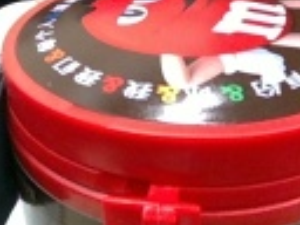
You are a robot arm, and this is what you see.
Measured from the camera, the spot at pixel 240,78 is 7.4 cm away.
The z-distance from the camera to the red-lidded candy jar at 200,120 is 6.6 cm.
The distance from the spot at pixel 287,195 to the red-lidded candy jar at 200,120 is 1.6 cm.
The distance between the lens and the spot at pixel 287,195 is 6.9 cm.
